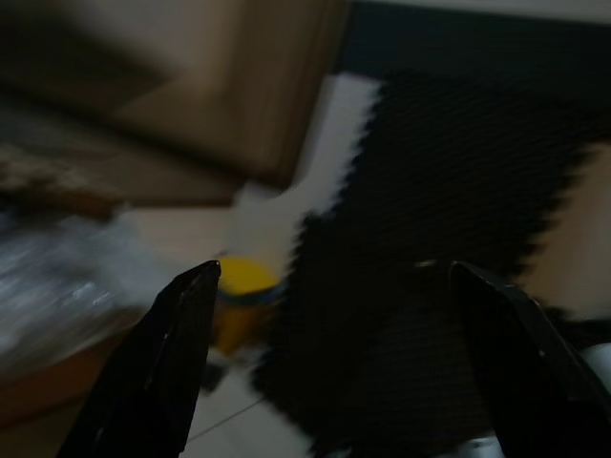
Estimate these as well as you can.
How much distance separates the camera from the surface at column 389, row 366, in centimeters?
88 centimeters.
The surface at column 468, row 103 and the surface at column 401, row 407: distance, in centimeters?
72 centimeters.
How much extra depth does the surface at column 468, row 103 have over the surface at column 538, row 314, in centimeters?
83 centimeters.
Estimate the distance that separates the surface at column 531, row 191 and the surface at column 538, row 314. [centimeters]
90 centimeters.
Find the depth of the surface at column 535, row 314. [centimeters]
8 centimeters.
